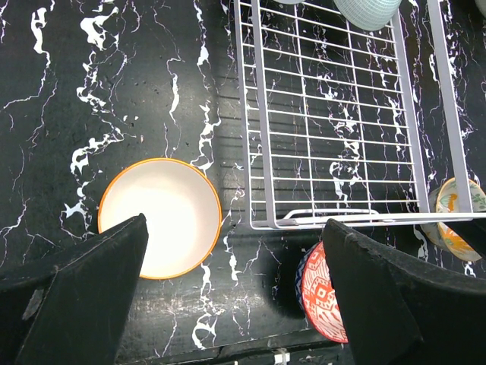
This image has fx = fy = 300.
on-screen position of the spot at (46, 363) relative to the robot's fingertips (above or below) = below
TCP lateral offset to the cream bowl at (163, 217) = 2.9 inches left
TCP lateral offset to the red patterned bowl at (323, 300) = 4.2 inches right
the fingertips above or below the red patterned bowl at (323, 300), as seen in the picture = above
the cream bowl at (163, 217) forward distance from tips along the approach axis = 3.5 inches
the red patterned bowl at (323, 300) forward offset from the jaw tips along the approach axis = 1.8 inches
